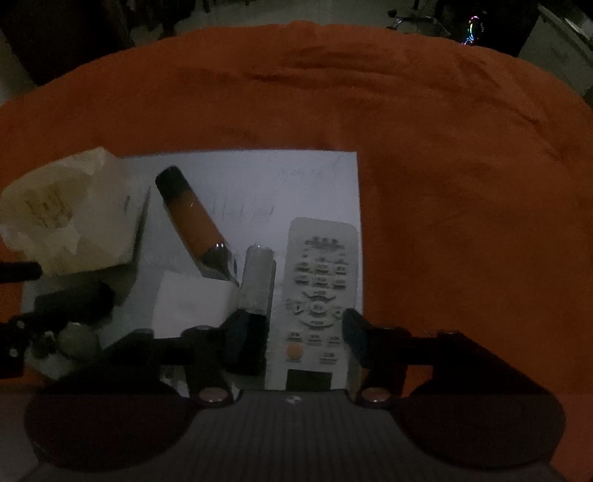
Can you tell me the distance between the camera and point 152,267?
21.1cm

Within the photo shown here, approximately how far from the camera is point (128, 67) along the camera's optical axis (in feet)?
1.302

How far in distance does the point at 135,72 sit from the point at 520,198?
69.2 cm

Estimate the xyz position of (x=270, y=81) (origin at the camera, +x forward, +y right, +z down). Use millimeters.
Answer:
(335, -45, -243)

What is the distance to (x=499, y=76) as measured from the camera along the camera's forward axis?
0.325 m

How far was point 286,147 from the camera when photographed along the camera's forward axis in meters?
0.292

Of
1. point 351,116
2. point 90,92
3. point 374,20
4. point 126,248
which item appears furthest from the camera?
point 374,20

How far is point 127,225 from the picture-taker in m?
0.204

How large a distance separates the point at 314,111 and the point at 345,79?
0.082 metres

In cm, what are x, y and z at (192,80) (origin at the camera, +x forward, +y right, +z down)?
(35.5, -17.7, -27.8)

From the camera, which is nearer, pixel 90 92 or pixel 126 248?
pixel 126 248

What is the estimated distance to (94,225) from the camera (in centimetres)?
16.9

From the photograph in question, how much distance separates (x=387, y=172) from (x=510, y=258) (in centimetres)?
16.5

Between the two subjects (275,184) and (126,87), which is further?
(126,87)

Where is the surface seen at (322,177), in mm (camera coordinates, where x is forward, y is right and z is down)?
(243, 19, -68)

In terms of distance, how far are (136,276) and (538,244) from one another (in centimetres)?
42.2

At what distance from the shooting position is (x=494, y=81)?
32.0 centimetres

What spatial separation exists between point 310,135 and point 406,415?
0.980 feet

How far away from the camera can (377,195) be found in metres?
0.263

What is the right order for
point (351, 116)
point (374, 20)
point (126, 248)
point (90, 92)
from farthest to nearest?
point (374, 20)
point (90, 92)
point (351, 116)
point (126, 248)

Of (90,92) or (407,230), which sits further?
(90,92)

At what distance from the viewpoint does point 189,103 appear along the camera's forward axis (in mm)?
335

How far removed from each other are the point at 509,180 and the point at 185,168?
1.225 feet
